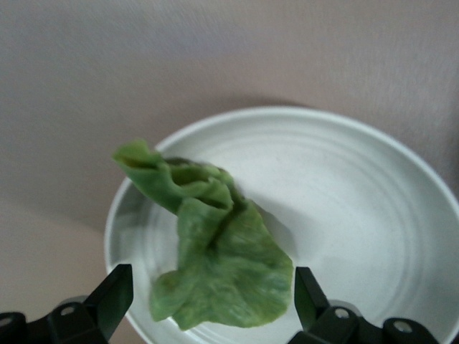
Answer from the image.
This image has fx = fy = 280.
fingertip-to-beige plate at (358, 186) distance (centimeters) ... 9.7
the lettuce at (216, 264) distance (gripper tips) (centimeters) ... 1.8
